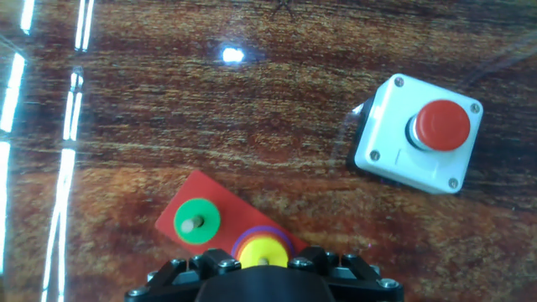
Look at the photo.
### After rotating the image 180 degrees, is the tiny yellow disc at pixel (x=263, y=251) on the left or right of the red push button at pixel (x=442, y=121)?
right

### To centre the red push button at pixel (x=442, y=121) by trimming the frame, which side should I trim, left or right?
left

